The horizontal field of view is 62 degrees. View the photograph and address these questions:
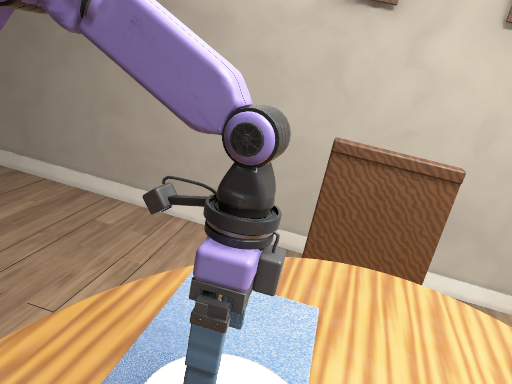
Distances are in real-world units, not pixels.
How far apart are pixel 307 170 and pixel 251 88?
25.12 inches

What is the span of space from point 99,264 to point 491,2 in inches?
99.96

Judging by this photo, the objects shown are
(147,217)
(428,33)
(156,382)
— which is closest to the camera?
(156,382)

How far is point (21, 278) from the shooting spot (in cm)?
200.7

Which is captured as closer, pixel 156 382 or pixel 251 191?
pixel 251 191

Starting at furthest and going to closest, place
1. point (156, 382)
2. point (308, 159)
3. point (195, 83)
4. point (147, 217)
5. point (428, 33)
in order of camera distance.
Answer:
point (147, 217) > point (308, 159) > point (428, 33) > point (156, 382) > point (195, 83)

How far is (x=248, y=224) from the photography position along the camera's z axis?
0.350 metres

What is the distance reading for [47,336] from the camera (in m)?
0.612

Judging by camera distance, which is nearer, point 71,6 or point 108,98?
point 71,6

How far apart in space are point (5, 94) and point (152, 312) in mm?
3053

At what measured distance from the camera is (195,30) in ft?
8.807

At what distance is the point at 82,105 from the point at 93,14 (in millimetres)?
2892

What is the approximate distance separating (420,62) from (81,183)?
244.7 cm

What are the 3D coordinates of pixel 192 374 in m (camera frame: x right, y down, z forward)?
(-0.056, 0.160, 0.373)

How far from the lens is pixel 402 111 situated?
2.547 meters

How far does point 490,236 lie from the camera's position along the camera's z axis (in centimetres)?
263.1

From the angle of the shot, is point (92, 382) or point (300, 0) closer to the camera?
point (92, 382)

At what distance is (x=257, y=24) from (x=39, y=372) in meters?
2.417

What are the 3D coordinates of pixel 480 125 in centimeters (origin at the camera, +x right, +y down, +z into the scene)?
(130.9, -38.8, 247.5)

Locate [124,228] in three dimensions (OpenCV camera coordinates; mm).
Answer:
(-839, 233, 2708)

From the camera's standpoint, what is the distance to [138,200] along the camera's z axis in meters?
3.081

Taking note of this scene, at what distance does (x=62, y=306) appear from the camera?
188.1cm

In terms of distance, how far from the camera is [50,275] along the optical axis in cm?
207.7
